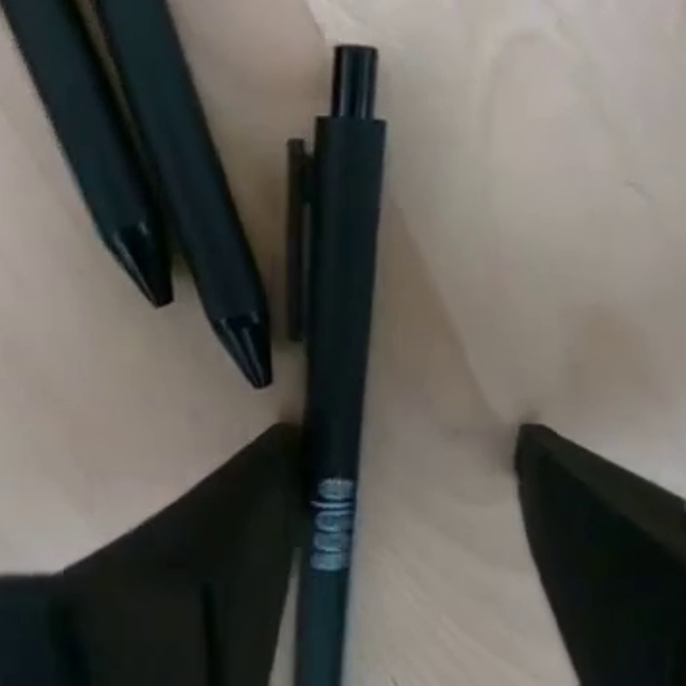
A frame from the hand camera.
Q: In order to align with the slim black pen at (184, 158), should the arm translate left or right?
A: It's left for the slim black pen at (184, 158).
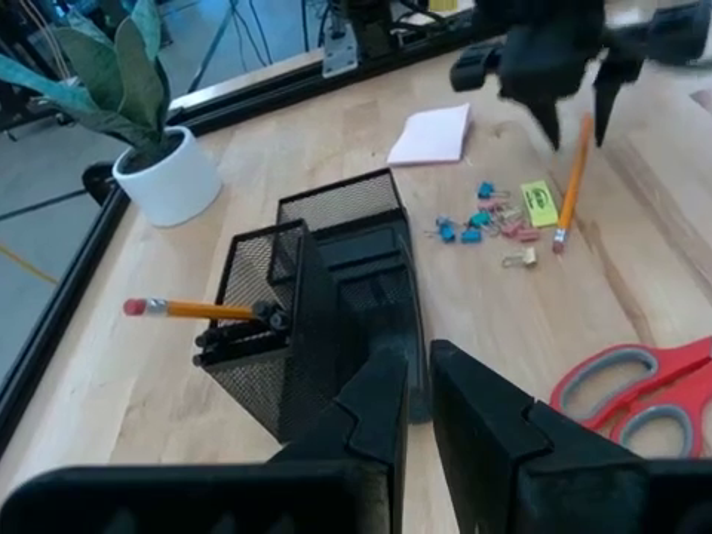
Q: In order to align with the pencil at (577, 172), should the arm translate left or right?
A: It's right for the pencil at (577, 172).
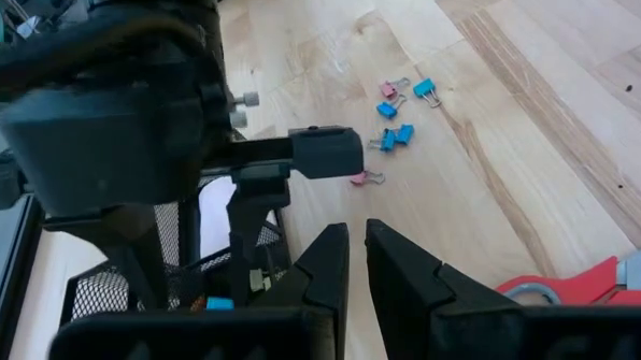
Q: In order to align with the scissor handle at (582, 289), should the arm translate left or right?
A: It's right for the scissor handle at (582, 289).
